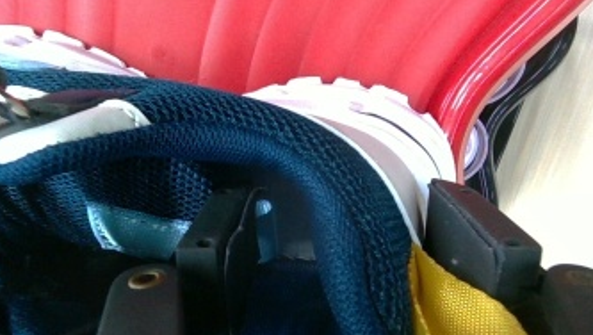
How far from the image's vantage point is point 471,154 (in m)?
0.299

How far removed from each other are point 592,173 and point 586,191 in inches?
0.74

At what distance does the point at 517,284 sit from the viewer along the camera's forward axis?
0.226 feet

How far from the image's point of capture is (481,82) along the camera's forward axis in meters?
0.147

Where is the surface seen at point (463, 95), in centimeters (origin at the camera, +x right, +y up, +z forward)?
(6.3, 2.7, 14.5)

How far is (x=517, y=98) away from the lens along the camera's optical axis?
0.317 m

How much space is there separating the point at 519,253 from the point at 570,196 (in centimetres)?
40.8

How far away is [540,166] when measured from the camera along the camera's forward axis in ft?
1.326

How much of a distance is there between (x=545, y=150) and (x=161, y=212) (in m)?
0.425

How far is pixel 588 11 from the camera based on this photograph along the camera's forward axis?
0.374m

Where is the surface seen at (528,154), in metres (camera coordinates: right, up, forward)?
(0.249, 0.014, 0.409)

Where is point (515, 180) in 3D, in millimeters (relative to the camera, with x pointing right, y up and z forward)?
(240, -15, 416)

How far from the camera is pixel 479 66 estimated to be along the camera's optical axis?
146mm

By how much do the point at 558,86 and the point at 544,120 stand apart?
0.117 feet

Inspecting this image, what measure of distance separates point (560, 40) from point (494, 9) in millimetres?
205

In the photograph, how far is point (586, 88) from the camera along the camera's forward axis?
1.245ft

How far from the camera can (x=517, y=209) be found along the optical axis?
418 millimetres
